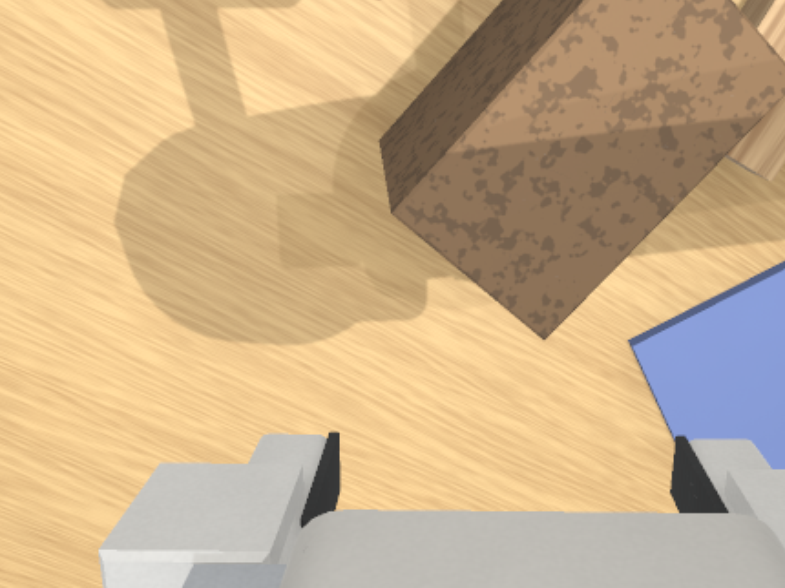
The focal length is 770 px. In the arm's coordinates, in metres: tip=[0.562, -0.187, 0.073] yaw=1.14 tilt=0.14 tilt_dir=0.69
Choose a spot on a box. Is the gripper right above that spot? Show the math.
Box: pixel (579, 119)
Spot straight below the gripper: (438, 250)
Gap right in the picture ≈ 0.022 m
Gap up in the picture ≈ 0.058 m
Picture right, in the arm's axes = (cos(yaw), sin(yaw)) = (cos(1.14), sin(1.14)) = (0.418, 0.909)
Picture up, in the arm's axes = (-sin(yaw), cos(yaw)) = (-0.909, 0.418)
Move = gap right · picture right + gap up · picture up = 0.022 · (0.418, 0.909) + 0.058 · (-0.909, 0.418) = (-0.044, 0.044) m
New position = tip + move = (0.562, -0.187) + (-0.044, 0.044) = (0.518, -0.143) m
Length of the move = √((-0.044)² + 0.044²) = 0.062 m
Lined up (within 0.02 m)? 0.062 ≥ 0.02, so no
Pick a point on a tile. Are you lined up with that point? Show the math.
Tile: pixel (773, 362)
Spot straight below the gripper: (438, 250)
Gap right in the picture ≈ 0.126 m
Gap up in the picture ≈ -0.047 m
Picture right, in the arm's axes = (cos(yaw), sin(yaw)) = (cos(1.14), sin(1.14)) = (0.418, 0.909)
Picture up, in the arm's axes = (-sin(yaw), cos(yaw)) = (-0.909, 0.418)
Move = gap right · picture right + gap up · picture up = 0.126 · (0.418, 0.909) + (-0.047) · (-0.909, 0.418) = (0.095, 0.095) m
New position = tip + move = (0.562, -0.187) + (0.095, 0.095) = (0.657, -0.092) m
Length of the move = √(0.095² + 0.095²) = 0.134 m
Lined up (within 0.02 m)? 0.134 ≥ 0.02, so no
